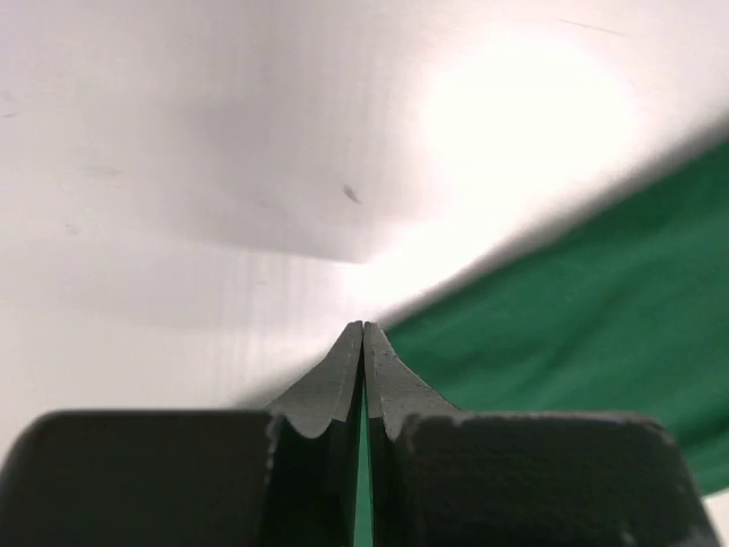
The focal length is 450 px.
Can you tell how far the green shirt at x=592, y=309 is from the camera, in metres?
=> Somewhere near 0.177 metres.
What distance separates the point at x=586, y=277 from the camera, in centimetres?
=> Approximately 17.1 centimetres.
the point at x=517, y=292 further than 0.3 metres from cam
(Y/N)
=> N
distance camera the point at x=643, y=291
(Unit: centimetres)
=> About 17.3 centimetres from the camera.
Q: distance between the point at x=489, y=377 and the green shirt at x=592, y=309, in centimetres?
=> 5.1 centimetres or so.
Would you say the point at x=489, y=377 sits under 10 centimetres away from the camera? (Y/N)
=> N
